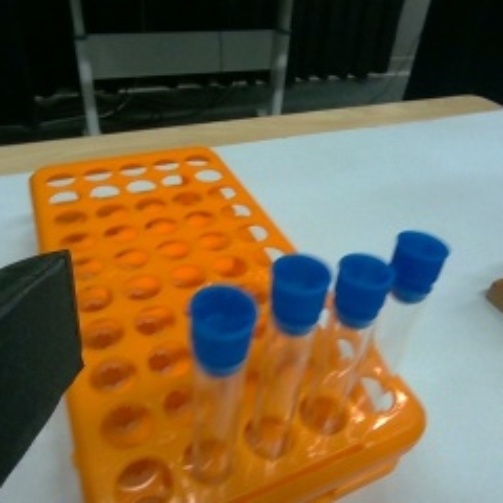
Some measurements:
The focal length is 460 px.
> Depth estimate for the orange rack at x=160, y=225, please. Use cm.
25.9 centimetres.
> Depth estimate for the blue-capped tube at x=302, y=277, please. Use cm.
12.4 centimetres.
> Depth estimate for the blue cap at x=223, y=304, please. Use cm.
11.0 centimetres.
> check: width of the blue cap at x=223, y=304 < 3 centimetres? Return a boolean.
True
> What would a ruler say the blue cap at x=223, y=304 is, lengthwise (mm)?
22 millimetres.
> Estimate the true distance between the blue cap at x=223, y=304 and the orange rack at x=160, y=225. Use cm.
15.8 centimetres.
